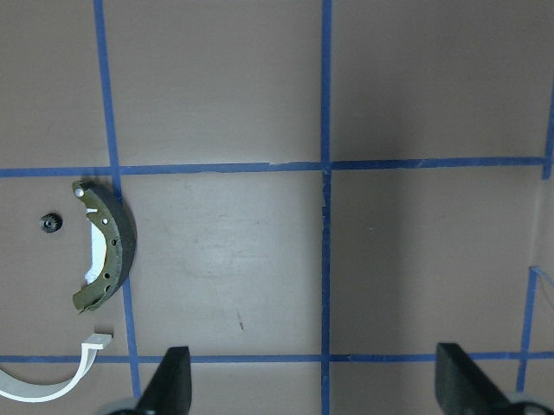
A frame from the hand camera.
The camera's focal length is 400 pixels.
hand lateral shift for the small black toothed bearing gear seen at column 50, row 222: Left by 27.7 cm
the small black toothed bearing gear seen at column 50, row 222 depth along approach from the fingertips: 30.5 cm
